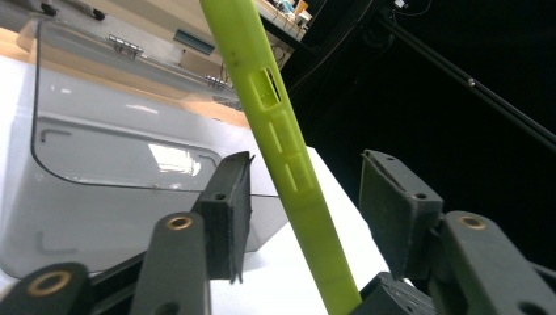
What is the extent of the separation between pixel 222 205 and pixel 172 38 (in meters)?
1.524

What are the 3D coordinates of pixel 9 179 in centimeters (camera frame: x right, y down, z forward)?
(-18.3, 1.5, 19.2)

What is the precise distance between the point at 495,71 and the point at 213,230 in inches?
45.78

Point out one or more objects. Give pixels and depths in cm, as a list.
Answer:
- translucent grey lidded box [119,150]: 30.1 cm

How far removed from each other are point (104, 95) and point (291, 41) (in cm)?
114.8

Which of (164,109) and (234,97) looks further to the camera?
(234,97)

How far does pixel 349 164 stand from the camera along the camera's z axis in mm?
1453

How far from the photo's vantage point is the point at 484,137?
0.972 meters

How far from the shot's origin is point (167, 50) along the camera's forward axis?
211.0 centimetres

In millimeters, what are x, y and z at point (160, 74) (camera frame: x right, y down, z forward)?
(-124, -87, 297)

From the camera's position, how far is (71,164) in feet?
0.828

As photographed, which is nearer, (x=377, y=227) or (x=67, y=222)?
(x=377, y=227)

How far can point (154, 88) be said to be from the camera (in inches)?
12.06

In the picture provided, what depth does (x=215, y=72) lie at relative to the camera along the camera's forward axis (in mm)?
1668

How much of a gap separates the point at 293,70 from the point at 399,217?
149.4 cm

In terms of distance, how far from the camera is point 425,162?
113.5 centimetres

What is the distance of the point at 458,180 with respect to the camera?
103.1 centimetres

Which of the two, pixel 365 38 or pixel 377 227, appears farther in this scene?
pixel 365 38
